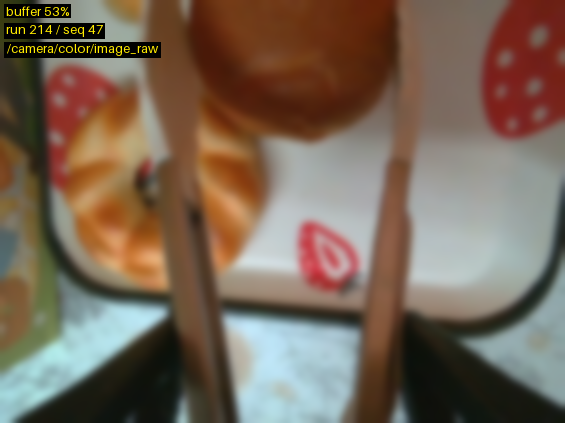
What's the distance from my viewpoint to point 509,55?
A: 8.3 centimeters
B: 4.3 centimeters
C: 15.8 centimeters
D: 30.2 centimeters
C

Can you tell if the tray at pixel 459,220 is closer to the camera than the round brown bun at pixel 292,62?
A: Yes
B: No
B

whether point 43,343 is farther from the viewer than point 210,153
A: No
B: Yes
B

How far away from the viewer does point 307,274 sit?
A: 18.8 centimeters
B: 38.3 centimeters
A

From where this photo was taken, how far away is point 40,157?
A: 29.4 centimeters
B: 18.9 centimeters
B

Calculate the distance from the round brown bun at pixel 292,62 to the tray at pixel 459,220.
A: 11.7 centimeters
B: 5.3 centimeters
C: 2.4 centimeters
A

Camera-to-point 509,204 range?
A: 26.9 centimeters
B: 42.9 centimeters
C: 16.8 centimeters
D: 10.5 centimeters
C

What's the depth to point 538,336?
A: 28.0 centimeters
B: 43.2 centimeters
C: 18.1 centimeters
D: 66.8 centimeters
C

